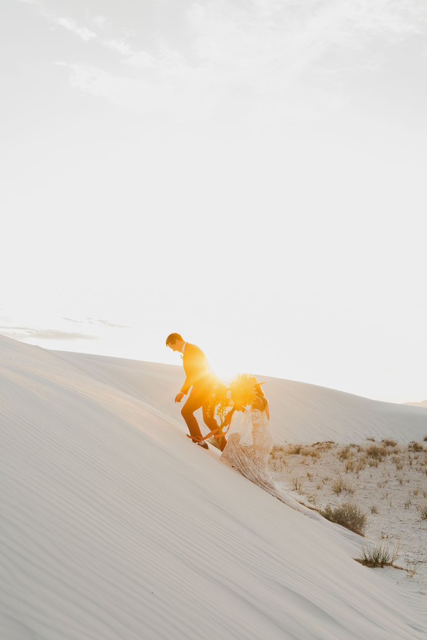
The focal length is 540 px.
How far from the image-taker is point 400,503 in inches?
437

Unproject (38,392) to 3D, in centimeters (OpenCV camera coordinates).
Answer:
(-219, 90, 677)

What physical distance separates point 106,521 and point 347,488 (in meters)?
9.84

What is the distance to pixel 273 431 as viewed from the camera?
1007 inches

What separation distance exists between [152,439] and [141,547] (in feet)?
10.6

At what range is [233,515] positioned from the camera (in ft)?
17.7

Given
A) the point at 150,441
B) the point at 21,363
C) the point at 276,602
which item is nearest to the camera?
the point at 276,602

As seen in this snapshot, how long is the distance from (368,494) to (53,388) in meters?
7.61

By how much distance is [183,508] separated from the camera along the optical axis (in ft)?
15.5

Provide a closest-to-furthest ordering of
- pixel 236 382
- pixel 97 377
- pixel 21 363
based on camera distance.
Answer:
pixel 236 382, pixel 21 363, pixel 97 377

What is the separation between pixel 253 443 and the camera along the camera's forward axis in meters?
7.92

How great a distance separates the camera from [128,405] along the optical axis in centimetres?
908

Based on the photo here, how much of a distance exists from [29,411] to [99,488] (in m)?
1.69

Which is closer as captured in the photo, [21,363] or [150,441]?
[150,441]

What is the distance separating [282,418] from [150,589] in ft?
80.3

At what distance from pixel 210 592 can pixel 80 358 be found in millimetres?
29007

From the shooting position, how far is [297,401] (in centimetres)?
2998

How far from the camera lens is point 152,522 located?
412cm

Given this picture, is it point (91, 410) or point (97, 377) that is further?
point (97, 377)

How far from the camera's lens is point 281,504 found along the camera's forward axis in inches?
284

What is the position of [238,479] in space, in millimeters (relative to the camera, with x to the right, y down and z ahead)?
(303, 2047, 7325)

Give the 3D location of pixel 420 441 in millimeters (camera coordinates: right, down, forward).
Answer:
(9448, 5536, 26196)

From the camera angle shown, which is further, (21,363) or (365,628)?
(21,363)
